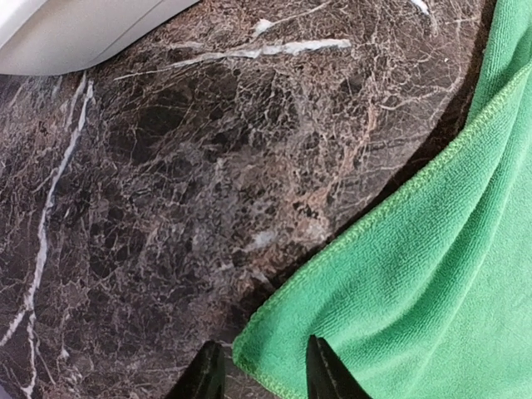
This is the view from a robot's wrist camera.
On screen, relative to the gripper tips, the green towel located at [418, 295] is higher.
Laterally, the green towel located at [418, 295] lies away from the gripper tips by 71 millimetres to the right.
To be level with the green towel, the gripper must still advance 23 millimetres.
